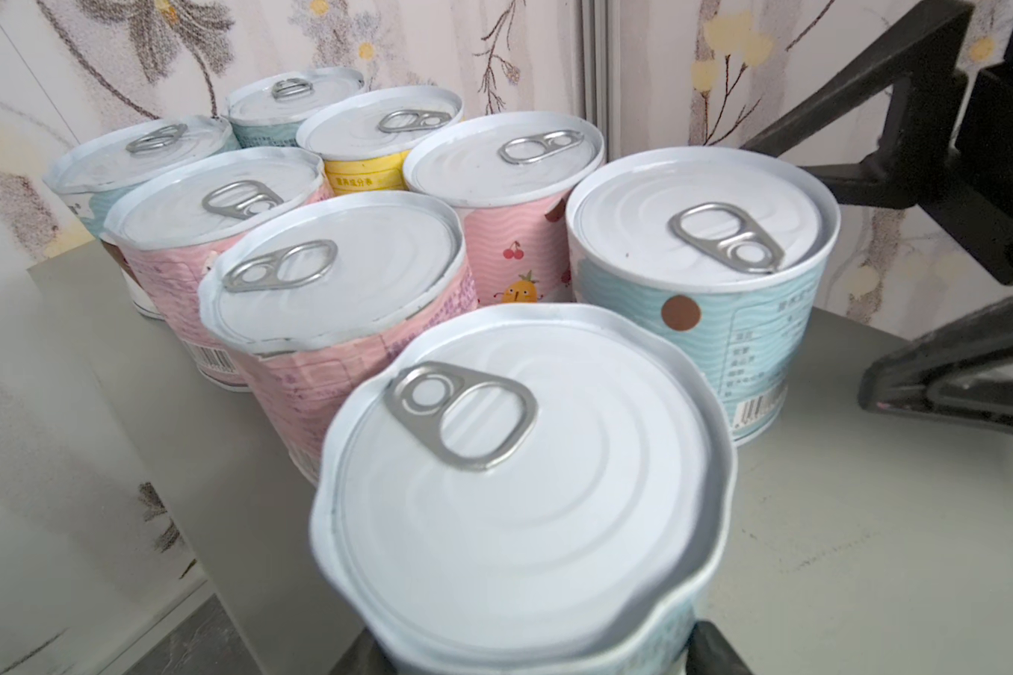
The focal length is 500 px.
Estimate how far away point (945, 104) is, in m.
0.174
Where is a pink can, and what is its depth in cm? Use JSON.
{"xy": [503, 165], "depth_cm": 18.2}
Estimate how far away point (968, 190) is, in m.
0.175
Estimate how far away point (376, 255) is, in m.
0.145
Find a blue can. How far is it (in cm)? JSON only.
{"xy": [701, 231], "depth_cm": 13.7}
